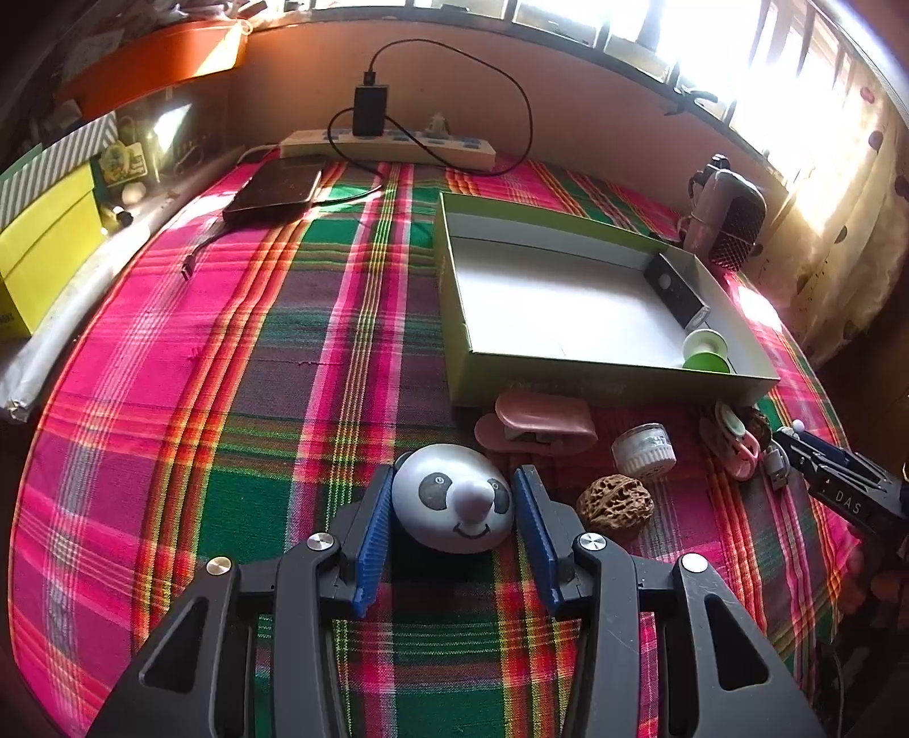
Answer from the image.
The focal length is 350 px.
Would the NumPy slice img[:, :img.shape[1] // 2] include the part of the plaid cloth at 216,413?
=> yes
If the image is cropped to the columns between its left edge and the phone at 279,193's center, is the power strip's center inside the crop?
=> no
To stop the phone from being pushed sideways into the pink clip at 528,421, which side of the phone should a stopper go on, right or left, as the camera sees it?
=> right
